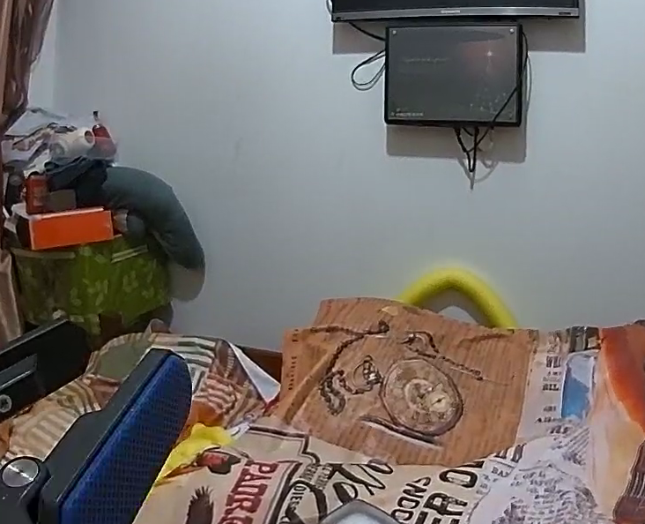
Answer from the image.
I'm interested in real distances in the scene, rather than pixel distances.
| the spot at pixel (467, 236) / the spot at pixel (599, 264) distance | 0.4 meters |
| the spot at pixel (389, 433) distance from the spot at pixel (260, 14) | 1.4 meters |
| lens-to-spot at pixel (233, 56) distance | 1.7 meters |
| dist the spot at pixel (233, 56) to the spot at pixel (276, 379) | 1.1 meters |
| the spot at pixel (260, 14) depth (from camera) | 1.7 meters |
| farther object (the spot at pixel (467, 236) | the spot at pixel (389, 433)) | the spot at pixel (467, 236) |
